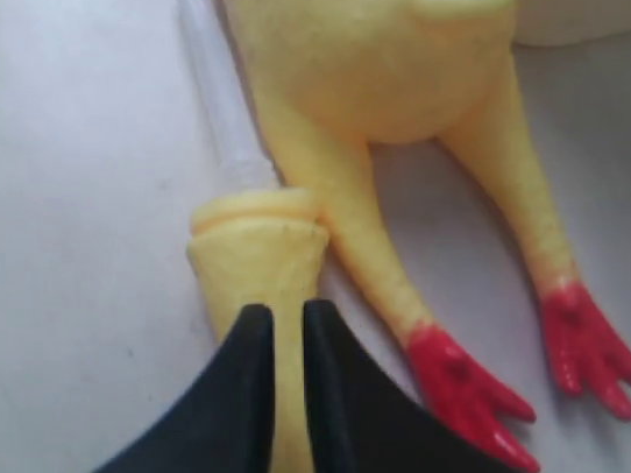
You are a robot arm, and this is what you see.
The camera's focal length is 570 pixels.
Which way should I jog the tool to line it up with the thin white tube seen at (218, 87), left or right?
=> Hmm, left.
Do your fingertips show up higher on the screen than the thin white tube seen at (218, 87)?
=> No.
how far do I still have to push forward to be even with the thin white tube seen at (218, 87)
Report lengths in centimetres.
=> The thin white tube seen at (218, 87) is 10.1 centimetres ahead.
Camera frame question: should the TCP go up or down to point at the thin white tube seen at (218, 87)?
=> Move the hand up.
